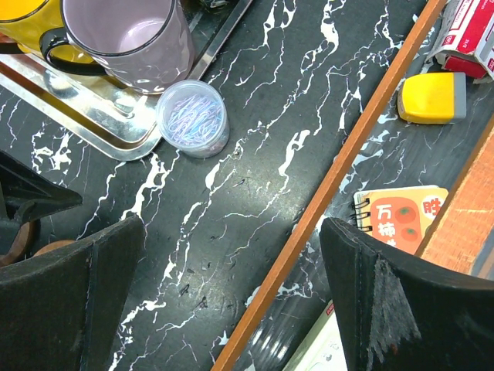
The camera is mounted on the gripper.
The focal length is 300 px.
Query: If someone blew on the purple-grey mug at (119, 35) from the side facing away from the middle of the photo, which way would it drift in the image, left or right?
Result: right
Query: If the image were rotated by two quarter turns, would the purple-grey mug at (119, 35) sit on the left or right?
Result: right
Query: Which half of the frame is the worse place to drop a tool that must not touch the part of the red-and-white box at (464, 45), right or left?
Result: right
